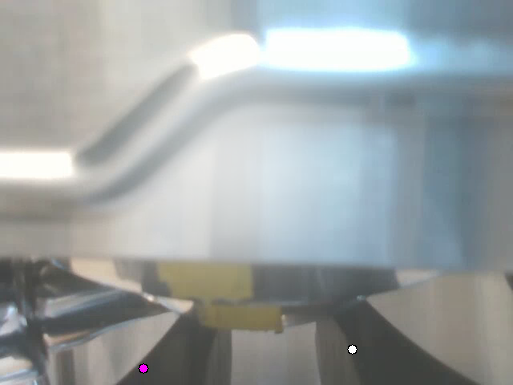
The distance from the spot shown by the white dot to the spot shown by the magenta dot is 33 mm.
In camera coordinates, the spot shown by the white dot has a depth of 79 mm.
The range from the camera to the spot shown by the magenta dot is 75 mm.
